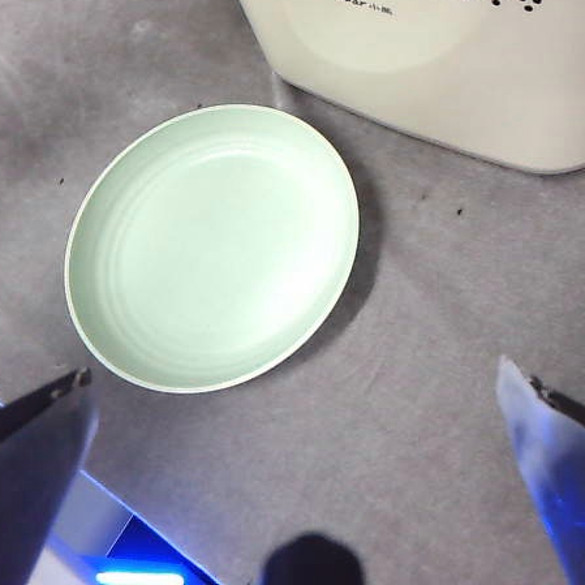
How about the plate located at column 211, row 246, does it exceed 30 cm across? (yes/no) no
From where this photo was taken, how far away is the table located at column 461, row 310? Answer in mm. 342 mm
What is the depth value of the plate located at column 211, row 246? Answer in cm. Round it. 39 cm
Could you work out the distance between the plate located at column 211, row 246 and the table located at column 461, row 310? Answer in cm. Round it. 17 cm
